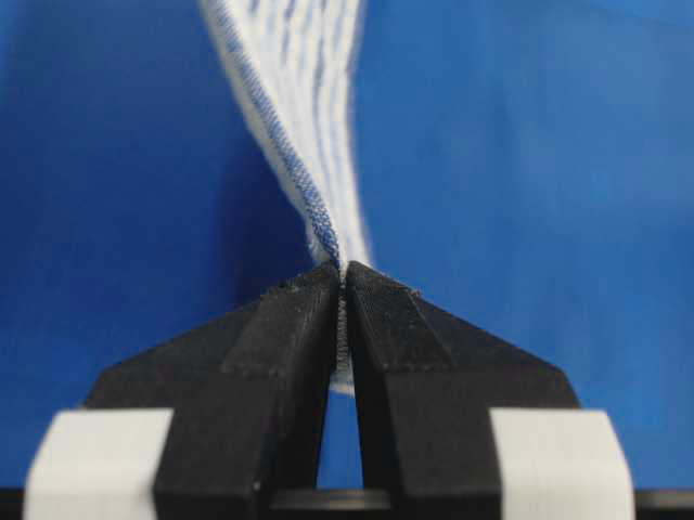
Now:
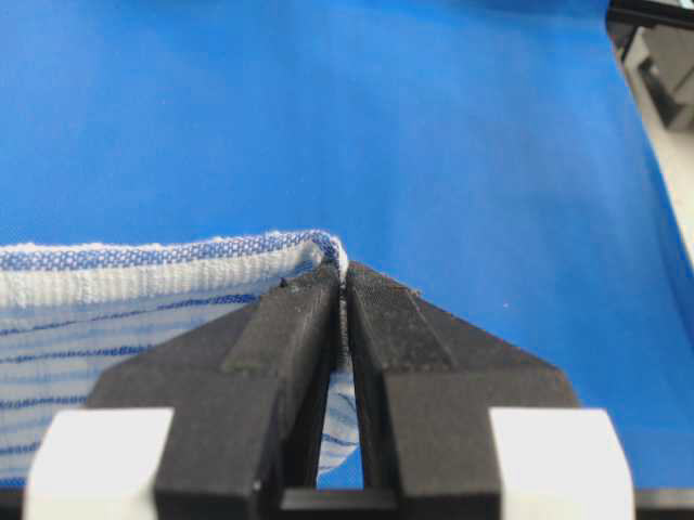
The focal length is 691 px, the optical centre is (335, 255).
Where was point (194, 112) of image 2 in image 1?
out of view
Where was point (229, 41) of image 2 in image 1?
out of view
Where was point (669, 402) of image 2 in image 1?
out of view
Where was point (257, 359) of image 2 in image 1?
on the gripper
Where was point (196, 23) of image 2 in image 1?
out of view
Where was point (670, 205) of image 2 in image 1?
out of view
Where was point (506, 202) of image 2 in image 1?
out of view
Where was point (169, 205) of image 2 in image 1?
out of view
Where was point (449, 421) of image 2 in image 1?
on the gripper
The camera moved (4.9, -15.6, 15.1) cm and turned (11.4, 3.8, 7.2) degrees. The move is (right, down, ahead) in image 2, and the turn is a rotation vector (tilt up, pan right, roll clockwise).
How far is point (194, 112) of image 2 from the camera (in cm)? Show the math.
Same point in image 1: out of view, so can't triangulate
Estimated depth ≈ 37.0 cm
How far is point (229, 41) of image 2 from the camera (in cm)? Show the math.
Same point in image 1: out of view, so can't triangulate
Estimated depth ≈ 40.5 cm
